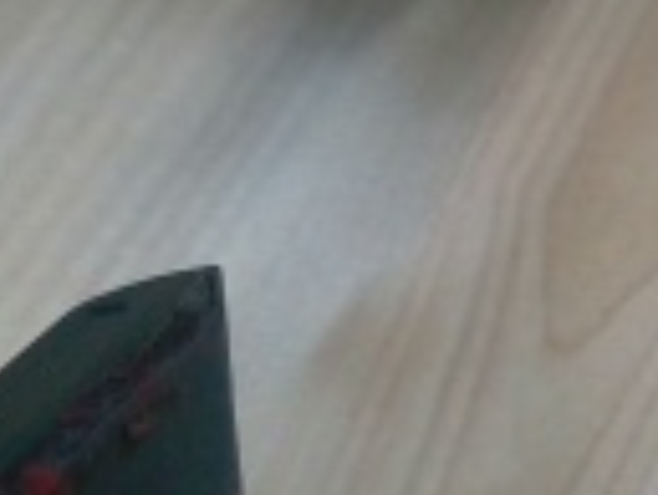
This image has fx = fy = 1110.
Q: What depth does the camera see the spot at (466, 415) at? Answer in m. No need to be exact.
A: about 0.15 m
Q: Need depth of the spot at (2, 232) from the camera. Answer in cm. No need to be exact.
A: about 17 cm
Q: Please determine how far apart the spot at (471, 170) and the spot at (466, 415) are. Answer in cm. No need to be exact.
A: about 4 cm
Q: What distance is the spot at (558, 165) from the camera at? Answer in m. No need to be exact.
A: about 0.17 m
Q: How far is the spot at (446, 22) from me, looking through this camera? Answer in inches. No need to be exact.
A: about 7 in
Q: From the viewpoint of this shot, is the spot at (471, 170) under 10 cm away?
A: nope
